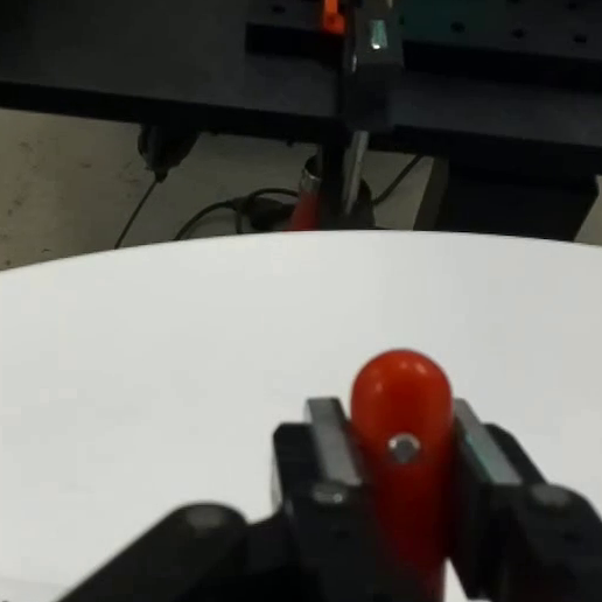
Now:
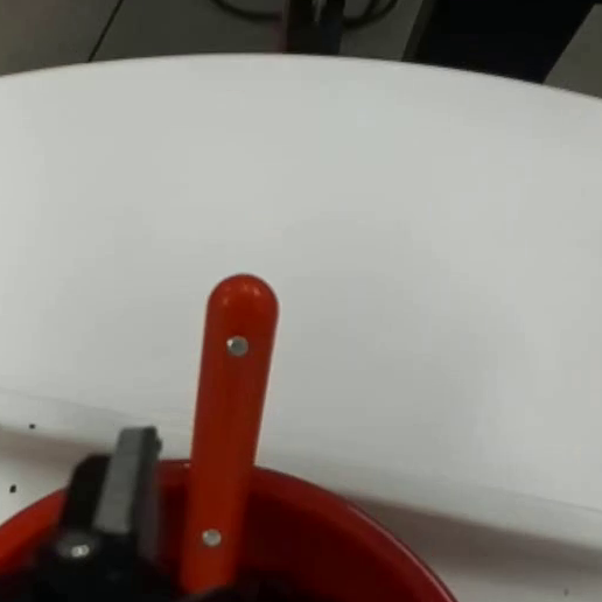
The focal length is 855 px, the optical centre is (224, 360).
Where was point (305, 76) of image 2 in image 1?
[357, 249]
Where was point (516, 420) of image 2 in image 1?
out of view
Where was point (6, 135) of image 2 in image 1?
[44, 320]
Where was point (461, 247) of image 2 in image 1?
[559, 406]
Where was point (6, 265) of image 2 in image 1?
[49, 456]
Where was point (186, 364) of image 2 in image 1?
hidden
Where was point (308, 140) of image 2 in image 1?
[372, 309]
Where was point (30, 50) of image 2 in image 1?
hidden
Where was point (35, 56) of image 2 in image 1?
hidden
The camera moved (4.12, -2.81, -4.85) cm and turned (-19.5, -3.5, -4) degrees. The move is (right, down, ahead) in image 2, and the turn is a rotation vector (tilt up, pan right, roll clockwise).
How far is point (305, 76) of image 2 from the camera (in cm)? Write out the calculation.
Same point in image 1: (357, 249)
Lens distortion: small
Corrected for the turn = (357, 249) rotated by (19.5, 3.5, 4) degrees = (449, -64)
Parallax in x = 449 - 305 = 144 px
Pixels from centre = 449 - 224 = 225 px
Depth = (focal length * move right - pixels from centre * move ahead) / parallax = (855 * 4.12 - 225 * (-4.85)) / 144 = (3522.6 - (-1091.25)) / 144 = 4613.85 / 144 = 32.0 cm
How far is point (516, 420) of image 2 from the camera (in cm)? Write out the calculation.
Same point in image 1: out of view, so can't triangulate
Depth by eye: about 29.4 cm
